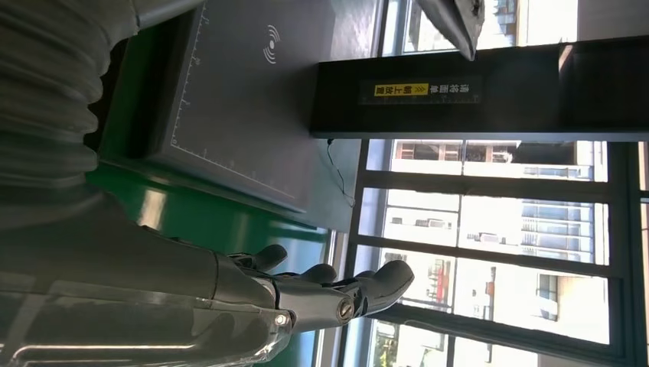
What depth does the camera see pixel (528, 60) at? Give it in inches. Approximately 19.9 in
Please tell me the depth of pixel (389, 105) as seen from the camera. Give it in inches. Approximately 23.0 in
Is pixel (507, 99) or pixel (383, 108) the nearer one? Pixel (507, 99)
i need the depth for pixel (459, 77)
Give it in inches. Approximately 21.4 in
How far from the camera would you say pixel (459, 80) is? Give it in inches. Approximately 21.4 in
